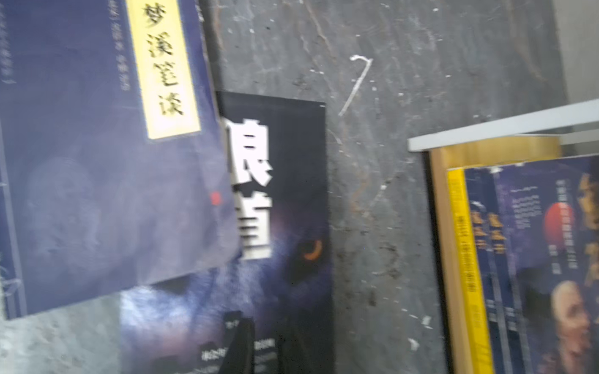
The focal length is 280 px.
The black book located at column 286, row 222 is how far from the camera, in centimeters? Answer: 21.2cm
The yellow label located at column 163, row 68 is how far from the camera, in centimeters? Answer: 16.2cm
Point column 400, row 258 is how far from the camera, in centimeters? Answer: 28.6cm
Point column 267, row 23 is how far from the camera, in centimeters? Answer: 22.9cm
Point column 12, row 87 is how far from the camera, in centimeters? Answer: 13.8cm
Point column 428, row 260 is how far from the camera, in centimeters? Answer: 30.2cm
